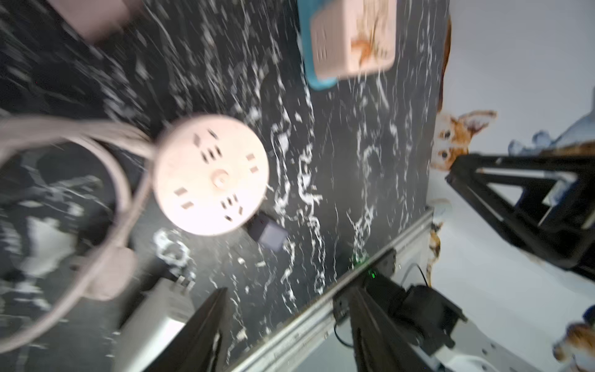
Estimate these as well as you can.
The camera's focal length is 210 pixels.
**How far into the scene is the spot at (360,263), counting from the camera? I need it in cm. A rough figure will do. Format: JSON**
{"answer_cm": 40}

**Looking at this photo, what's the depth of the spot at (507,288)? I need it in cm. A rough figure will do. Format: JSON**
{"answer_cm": 50}

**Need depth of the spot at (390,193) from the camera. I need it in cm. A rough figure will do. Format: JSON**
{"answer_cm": 41}

